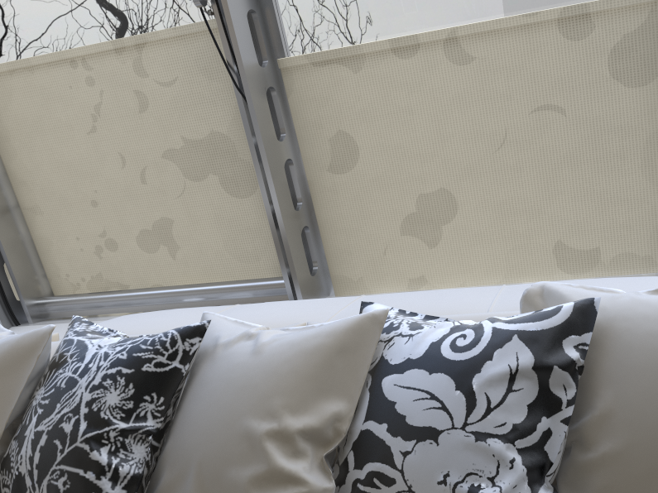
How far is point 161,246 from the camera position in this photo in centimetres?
340

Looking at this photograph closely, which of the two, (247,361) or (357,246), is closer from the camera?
(247,361)

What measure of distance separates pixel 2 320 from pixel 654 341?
121 inches

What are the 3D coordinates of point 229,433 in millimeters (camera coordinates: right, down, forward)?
(-202, 382, 1514)

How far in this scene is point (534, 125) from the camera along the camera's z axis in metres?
2.68

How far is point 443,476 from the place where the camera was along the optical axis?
1321 mm

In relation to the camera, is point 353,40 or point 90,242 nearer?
point 353,40

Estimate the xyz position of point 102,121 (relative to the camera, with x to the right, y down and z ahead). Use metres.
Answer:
(-0.98, -0.54, 3.23)

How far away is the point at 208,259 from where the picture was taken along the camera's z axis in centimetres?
336

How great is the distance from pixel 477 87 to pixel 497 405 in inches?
64.1

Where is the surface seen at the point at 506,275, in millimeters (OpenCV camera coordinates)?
(721, 120, 2958)

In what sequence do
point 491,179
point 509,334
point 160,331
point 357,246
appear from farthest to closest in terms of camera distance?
1. point 357,246
2. point 491,179
3. point 160,331
4. point 509,334

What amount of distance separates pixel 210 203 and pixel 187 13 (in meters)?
0.79

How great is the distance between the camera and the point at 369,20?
2.78 m

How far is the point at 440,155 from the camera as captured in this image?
2.84 meters

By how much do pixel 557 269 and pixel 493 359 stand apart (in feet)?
5.29

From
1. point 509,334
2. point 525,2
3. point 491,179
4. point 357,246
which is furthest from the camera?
point 357,246

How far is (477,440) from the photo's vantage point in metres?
1.32

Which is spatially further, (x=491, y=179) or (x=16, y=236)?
(x=16, y=236)

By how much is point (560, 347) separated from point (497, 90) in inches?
59.3

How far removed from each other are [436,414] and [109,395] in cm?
74

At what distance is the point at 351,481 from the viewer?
1.46 metres

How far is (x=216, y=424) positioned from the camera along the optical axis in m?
1.54
